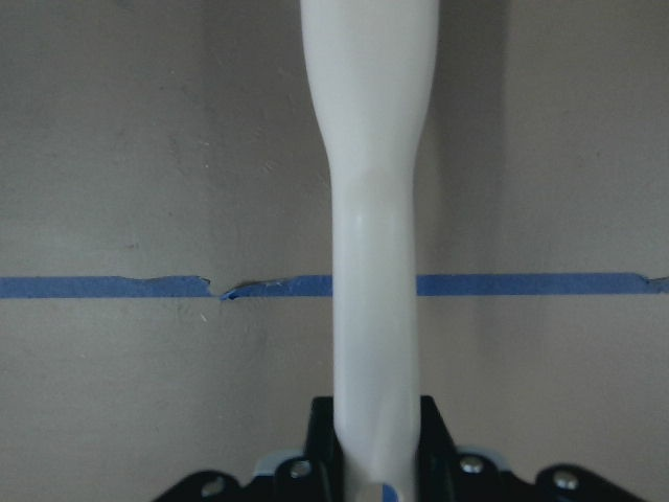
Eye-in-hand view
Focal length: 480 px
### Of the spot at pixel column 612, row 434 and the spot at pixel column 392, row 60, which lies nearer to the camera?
spot at pixel column 392, row 60

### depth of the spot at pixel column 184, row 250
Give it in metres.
0.21

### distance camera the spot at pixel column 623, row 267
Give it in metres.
0.21

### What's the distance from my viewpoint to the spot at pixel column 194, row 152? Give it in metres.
0.20

